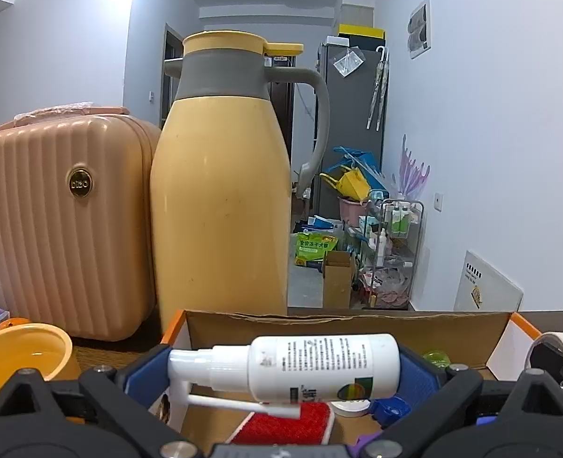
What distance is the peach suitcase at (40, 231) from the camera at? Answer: approx. 28.9 centimetres
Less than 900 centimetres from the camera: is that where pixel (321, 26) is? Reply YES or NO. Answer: YES
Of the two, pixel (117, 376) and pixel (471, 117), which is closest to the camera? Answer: pixel (117, 376)
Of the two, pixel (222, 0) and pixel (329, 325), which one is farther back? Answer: pixel (222, 0)
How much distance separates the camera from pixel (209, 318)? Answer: approx. 28.7 centimetres
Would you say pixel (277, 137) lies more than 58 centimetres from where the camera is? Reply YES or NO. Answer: NO
